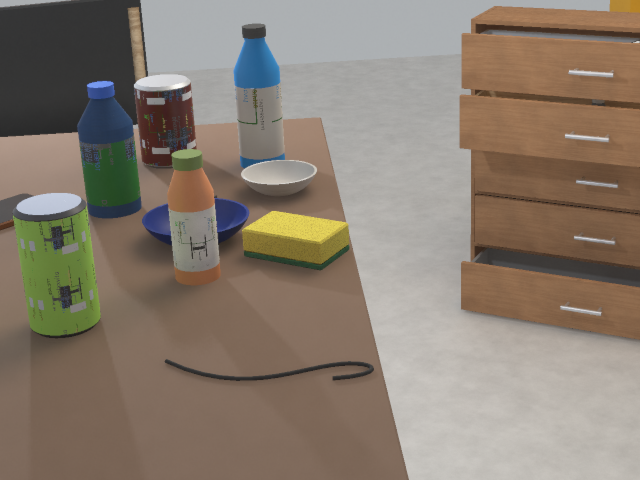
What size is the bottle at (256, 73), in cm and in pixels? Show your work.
True span ≈ 17.5 cm
Edges: (253, 24), (263, 161)
Apparent span = √((263 - 253)² + (161 - 24)²) = 137 px
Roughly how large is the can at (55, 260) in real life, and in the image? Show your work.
True span ≈ 13.2 cm
Edges: (47, 194), (66, 337)
Apparent span = √((66 - 47)² + (337 - 194)²) = 144 px
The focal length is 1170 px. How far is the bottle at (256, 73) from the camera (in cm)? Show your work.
Distance = focal length × true span / apparent span = 1170 × 17.5 / 137 = 149.5 cm
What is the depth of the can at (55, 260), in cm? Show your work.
Distance = focal length × true span / apparent span = 1170 × 13.2 / 144 = 107.2 cm
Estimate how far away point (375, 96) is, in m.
5.157
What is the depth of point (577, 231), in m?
2.960
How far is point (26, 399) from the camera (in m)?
0.976
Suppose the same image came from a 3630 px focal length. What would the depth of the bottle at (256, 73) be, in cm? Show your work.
Distance = focal length × true span / apparent span = 3630 × 17.5 / 137 = 463.7 cm
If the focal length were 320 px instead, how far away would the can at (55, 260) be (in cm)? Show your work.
Distance = focal length × true span / apparent span = 320 × 13.2 / 144 = 29.3 cm
